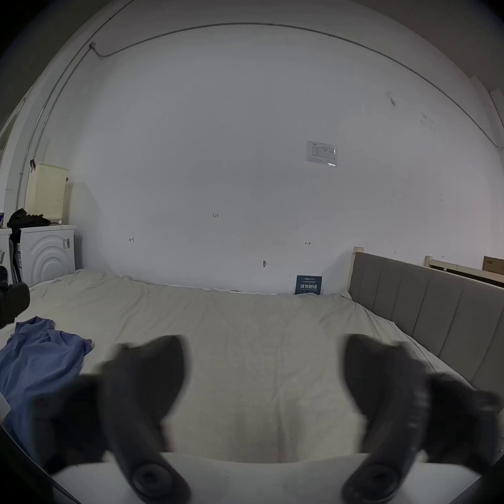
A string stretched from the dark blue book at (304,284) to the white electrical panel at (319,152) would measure 91.5 centimetres.
